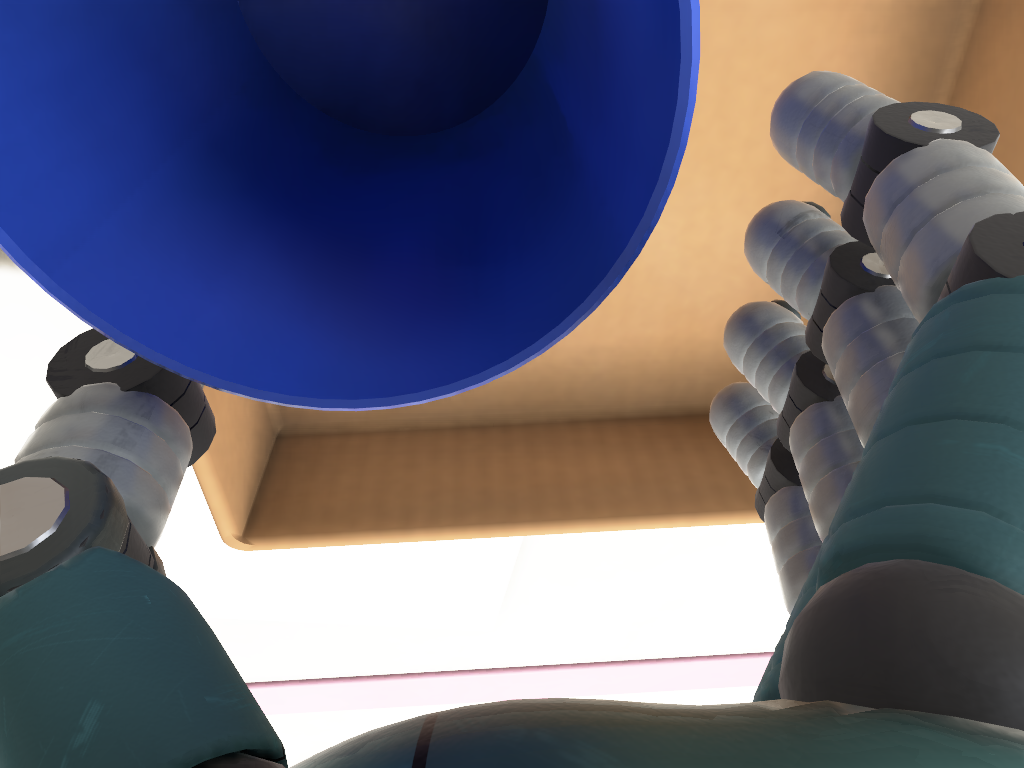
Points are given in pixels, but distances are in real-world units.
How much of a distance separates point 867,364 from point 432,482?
0.716ft

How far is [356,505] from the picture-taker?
29.0cm

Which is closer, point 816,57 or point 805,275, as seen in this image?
point 805,275

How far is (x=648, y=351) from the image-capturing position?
31.1cm

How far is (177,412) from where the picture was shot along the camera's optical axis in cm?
11.7

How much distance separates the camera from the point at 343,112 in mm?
175

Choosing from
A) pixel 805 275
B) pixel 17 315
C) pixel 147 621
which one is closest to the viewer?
pixel 147 621

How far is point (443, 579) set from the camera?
437 millimetres

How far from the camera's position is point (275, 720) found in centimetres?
59.2

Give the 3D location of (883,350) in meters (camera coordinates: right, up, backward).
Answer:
(0.052, 0.005, -0.101)

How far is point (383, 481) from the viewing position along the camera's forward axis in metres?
0.300

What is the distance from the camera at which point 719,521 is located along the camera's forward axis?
0.924ft

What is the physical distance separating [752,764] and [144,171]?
4.53 inches

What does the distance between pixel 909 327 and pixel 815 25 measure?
0.589 feet

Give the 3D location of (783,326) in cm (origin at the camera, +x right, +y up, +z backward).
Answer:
(5.3, 1.1, -14.1)

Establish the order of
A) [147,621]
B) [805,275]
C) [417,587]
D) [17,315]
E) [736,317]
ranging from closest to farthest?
[147,621] → [805,275] → [736,317] → [17,315] → [417,587]

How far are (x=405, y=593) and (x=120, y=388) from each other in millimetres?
358

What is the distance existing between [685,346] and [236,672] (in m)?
0.254

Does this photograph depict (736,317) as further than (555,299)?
Yes

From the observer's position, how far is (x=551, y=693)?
1.873ft

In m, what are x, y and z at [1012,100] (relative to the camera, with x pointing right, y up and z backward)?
(0.153, 0.087, -0.220)

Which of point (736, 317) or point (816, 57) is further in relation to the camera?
point (816, 57)

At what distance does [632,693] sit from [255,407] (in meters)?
0.430
